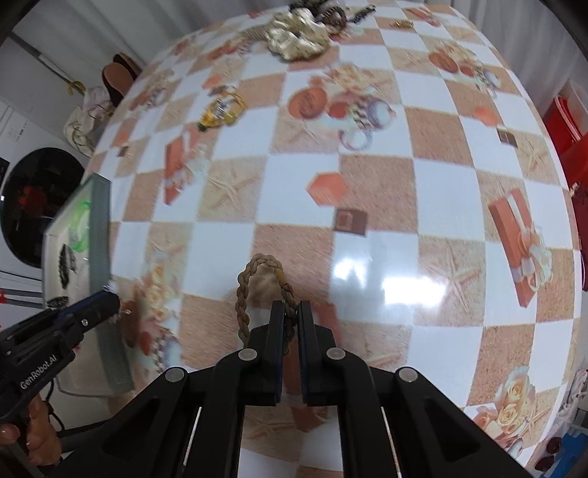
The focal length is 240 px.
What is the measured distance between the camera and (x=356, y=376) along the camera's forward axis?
0.210ft

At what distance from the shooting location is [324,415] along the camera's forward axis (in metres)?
0.139

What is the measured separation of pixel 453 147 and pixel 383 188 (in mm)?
87

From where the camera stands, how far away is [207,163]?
0.736 ft

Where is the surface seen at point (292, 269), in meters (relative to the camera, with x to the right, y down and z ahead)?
(-0.001, 0.023, 0.175)

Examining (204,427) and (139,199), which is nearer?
(204,427)

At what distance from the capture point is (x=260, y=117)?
225 millimetres

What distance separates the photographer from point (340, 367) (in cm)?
7.0

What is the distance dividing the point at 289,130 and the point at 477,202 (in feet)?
0.601

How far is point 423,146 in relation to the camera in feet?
0.574

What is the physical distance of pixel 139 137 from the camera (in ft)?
0.916

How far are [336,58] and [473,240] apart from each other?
258 millimetres

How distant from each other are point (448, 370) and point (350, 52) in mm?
354

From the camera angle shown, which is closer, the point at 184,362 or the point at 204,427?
the point at 204,427

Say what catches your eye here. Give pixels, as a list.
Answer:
- braided brown bracelet (243, 294)

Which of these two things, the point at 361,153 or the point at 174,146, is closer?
the point at 361,153

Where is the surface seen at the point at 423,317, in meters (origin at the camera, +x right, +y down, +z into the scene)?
(0.093, 0.055, 0.143)

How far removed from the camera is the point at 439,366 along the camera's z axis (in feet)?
0.425
